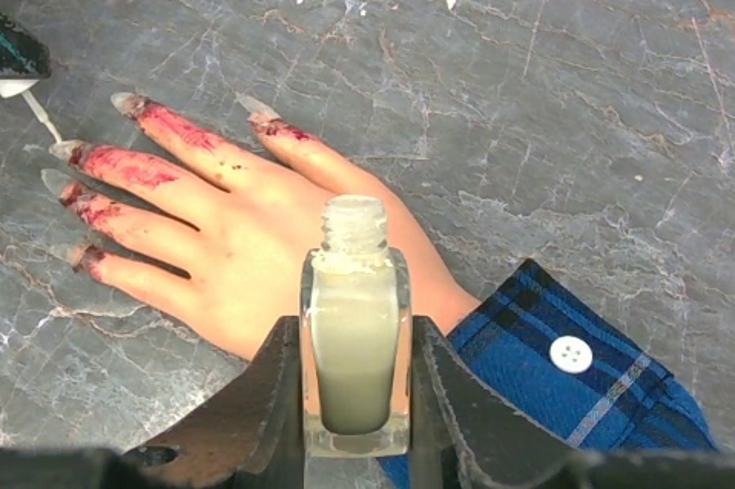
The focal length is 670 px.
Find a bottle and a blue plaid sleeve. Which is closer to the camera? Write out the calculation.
Bottle: pixel (355, 292), depth ≈ 11.9 cm
Blue plaid sleeve: pixel (617, 406), depth ≈ 18.9 cm
Depths: 11.9 < 18.9
Closer: bottle
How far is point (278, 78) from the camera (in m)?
0.299
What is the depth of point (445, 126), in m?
0.289
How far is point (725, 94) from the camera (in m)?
0.298
